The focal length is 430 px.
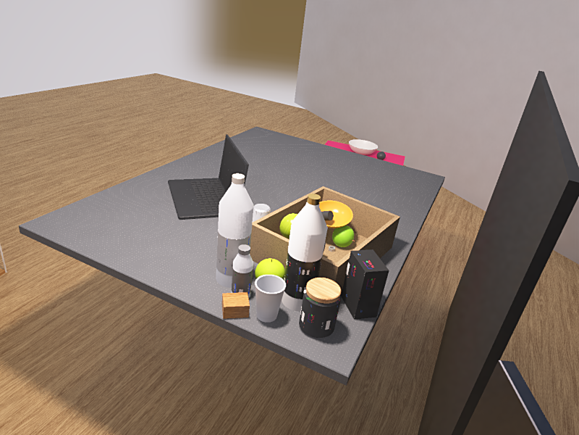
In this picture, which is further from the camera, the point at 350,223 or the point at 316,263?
the point at 350,223

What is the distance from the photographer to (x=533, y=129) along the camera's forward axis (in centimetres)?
124.8

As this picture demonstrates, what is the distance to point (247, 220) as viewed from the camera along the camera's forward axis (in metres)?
1.090

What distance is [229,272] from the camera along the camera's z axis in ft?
3.765

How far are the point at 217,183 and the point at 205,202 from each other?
0.569 ft

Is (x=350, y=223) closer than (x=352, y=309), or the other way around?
(x=352, y=309)

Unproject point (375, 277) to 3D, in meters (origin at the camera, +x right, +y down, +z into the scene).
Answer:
(0.213, 0.147, 1.061)

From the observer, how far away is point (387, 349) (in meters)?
2.055

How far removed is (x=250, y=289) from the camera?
113.8 centimetres

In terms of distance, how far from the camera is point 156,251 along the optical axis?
1278 mm

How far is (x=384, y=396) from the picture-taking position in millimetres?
1811

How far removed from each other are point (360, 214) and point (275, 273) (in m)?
0.461

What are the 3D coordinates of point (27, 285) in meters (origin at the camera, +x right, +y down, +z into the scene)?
(-1.315, 0.339, 2.157)

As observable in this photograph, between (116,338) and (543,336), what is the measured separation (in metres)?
2.145

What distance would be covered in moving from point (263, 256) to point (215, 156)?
2.903ft

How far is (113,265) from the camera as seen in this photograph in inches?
47.09

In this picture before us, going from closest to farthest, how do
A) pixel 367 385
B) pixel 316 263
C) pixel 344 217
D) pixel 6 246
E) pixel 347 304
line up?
1. pixel 316 263
2. pixel 347 304
3. pixel 344 217
4. pixel 367 385
5. pixel 6 246

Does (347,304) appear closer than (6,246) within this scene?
Yes

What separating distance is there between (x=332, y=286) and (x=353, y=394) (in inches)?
38.64

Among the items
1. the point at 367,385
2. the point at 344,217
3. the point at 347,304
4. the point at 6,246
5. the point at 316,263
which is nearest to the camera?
the point at 316,263

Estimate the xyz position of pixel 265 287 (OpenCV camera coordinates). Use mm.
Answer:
(-61, 176, 1085)

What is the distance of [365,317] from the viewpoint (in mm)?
1123

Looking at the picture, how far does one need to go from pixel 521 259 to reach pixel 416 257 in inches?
83.66
